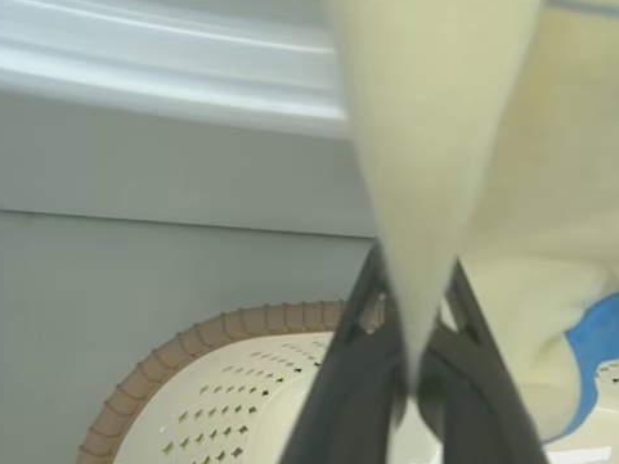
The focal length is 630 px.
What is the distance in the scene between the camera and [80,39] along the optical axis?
0.163 metres

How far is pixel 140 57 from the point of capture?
0.165m

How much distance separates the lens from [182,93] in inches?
6.60

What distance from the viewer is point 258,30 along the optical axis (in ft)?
0.521

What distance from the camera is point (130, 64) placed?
0.545ft

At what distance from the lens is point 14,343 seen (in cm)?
40.6

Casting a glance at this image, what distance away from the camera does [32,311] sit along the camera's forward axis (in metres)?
0.405
